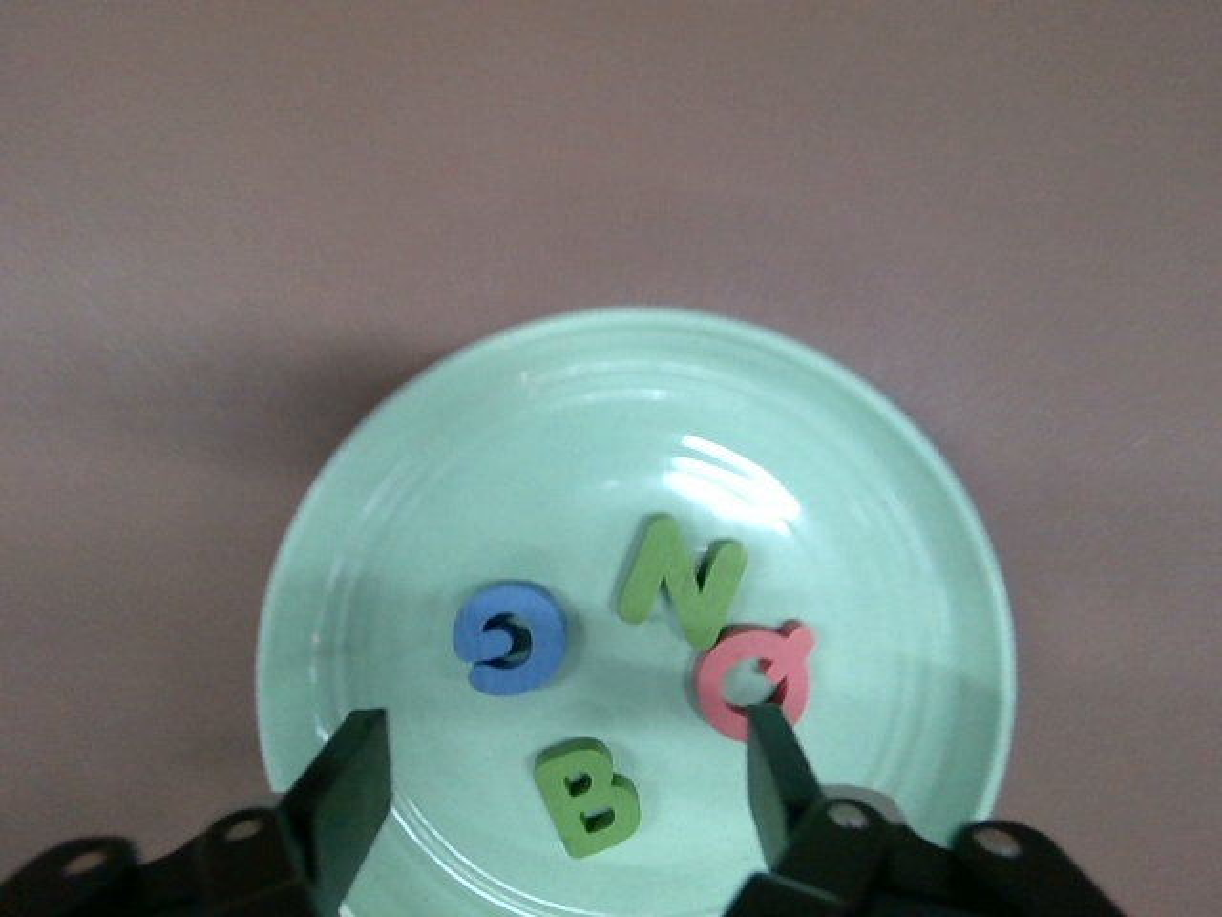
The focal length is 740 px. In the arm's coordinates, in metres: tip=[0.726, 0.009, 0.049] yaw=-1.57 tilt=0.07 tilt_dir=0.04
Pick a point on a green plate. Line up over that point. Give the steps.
Green plate: at (520, 463)
Where the gripper would land: (577, 659)
Offset right in the picture ~ -0.015 m
Offset up in the picture ~ 0.058 m
Picture right, in the arm's axes = (cos(yaw), sin(yaw)) = (cos(-1.57), sin(-1.57)) = (0.001, -1.000)
Picture up, in the arm's axes = (-sin(yaw), cos(yaw)) = (1.000, 0.001)
Move = offset right * picture right + offset up * picture up = -0.015 * (0.001, -1.000) + 0.058 * (1.000, 0.001) = (0.058, 0.015) m
Target = tip + move = (0.726, 0.009) + (0.058, 0.015) = (0.784, 0.024) m
Length of the move = sqrt(0.058**2 + 0.015**2) = 0.060 m
Lined up before the move (within 0.02 m)? 0.060 >= 0.02, so no
